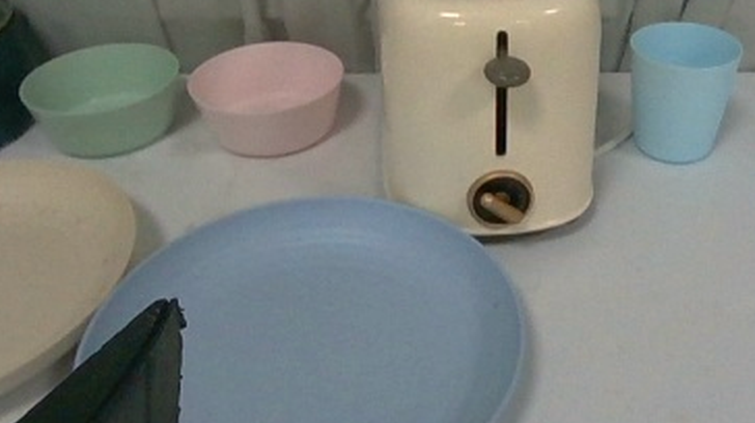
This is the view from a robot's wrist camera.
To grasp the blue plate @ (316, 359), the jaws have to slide left.
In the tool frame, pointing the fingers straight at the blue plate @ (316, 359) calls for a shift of 6cm to the left and 25cm down.
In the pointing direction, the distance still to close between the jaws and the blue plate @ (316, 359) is 23cm.
